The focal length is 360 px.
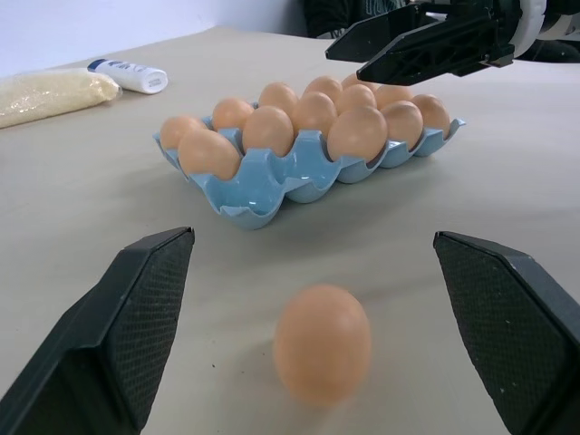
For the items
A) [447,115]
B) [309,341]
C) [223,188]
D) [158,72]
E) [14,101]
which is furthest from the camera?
[158,72]

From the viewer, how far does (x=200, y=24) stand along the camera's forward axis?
0.804 metres

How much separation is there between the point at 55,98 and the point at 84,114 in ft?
0.121

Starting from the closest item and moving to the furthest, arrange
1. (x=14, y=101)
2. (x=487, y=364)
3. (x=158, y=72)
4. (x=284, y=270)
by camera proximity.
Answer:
(x=487, y=364) → (x=284, y=270) → (x=14, y=101) → (x=158, y=72)

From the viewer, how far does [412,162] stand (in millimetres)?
298

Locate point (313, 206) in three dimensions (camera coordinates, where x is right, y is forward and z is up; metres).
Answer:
(0.017, 0.250, 0.009)

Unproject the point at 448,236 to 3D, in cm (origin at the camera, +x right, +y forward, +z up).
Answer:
(4.4, 9.8, -0.5)

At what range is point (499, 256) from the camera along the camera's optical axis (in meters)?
0.076

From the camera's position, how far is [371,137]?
0.243 metres

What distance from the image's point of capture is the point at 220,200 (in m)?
0.231

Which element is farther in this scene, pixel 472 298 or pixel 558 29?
pixel 558 29

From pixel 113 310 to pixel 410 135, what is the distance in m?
0.252

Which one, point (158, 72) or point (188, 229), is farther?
point (158, 72)

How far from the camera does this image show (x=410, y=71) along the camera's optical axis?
206mm

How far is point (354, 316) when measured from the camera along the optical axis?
14.0cm

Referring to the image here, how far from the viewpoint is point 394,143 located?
0.264 metres

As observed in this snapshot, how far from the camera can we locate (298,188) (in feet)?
0.764

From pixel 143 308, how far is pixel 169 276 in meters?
0.015

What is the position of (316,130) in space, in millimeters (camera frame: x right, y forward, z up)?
(19, 252, 63)

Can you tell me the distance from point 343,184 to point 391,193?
0.119 ft

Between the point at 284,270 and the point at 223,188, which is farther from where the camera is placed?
the point at 223,188

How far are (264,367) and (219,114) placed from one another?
0.628 feet

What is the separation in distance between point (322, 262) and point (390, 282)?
3.8 cm
